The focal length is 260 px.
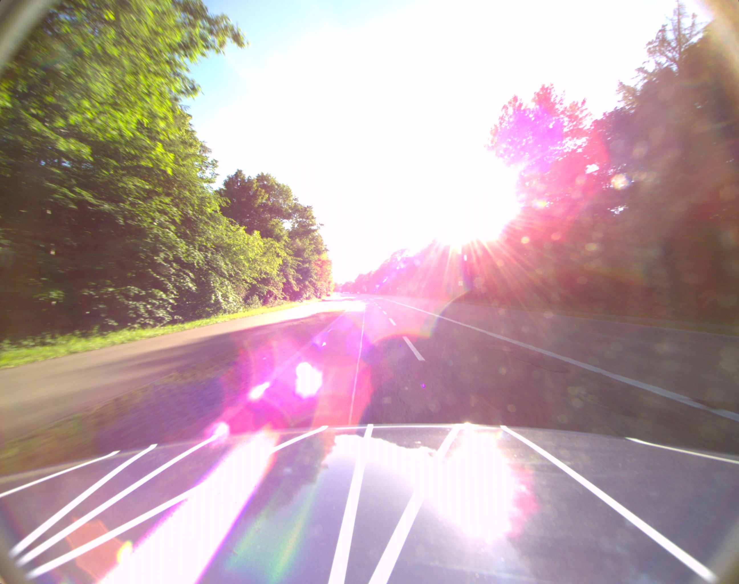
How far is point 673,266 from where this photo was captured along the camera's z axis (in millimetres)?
13307

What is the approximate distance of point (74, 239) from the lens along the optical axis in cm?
837

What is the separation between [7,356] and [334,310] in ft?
55.5

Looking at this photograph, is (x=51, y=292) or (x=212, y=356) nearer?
(x=212, y=356)

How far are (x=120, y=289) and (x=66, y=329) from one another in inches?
70.4

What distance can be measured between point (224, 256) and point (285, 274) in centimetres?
1609

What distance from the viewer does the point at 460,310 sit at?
19.5 metres

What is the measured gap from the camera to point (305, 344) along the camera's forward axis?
28.0 feet

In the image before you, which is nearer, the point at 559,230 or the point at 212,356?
the point at 212,356

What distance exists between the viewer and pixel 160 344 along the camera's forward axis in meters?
8.44

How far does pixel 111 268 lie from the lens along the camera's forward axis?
8839 mm

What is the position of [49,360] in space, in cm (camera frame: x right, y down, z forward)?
(-787, 159, 636)

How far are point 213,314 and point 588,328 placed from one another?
17968mm

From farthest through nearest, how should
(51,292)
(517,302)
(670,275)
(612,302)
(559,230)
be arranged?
(517,302), (559,230), (612,302), (670,275), (51,292)

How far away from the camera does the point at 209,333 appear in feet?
34.5

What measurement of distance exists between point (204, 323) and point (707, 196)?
22.0m

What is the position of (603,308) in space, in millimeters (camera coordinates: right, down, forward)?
(15704, 958, 17538)

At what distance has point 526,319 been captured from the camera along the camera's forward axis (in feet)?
43.6

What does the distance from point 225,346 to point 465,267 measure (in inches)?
1408

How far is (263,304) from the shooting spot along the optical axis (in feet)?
80.8

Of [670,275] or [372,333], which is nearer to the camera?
[372,333]

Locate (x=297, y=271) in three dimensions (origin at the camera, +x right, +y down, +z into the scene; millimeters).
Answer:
(-10073, -3215, 35531)

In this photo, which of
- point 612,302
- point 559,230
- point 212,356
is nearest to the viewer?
point 212,356
